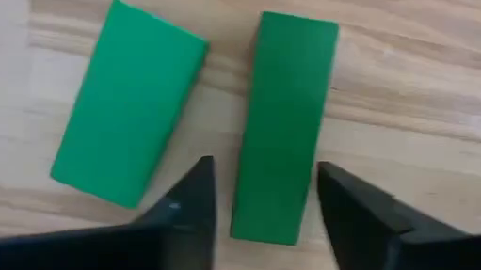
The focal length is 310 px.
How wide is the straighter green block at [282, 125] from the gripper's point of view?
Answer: Around 0.023 m
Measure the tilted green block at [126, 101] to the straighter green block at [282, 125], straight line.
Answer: Around 0.047 m
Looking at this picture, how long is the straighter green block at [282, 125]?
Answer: Around 0.071 m
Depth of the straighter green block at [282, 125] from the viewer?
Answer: Around 0.093 m
